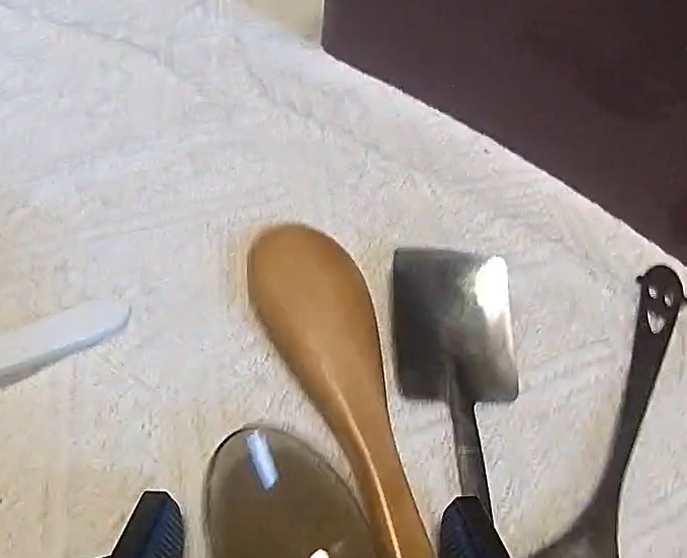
The distance from the camera to pixel (537, 507) is 13.2 cm.
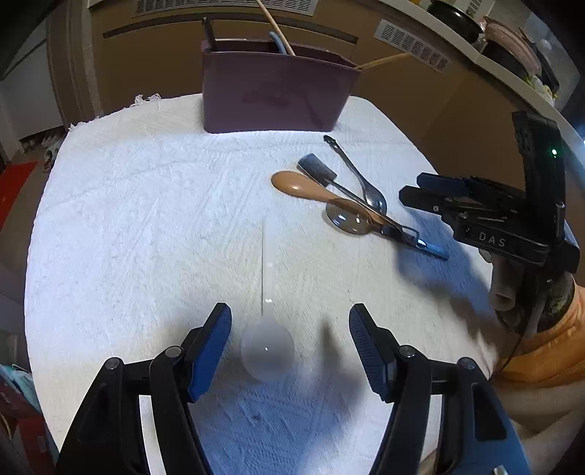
The distance from the camera to pixel (197, 161) is 20.7 cm.
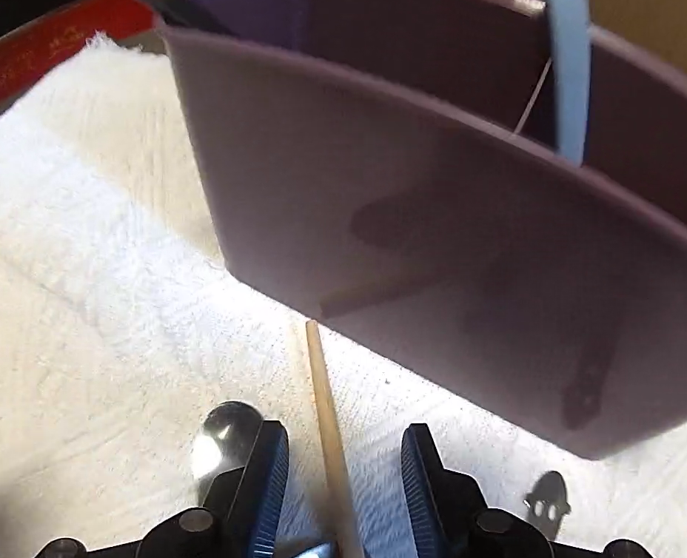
The distance from the camera to pixel (305, 549) is 12.4 cm.
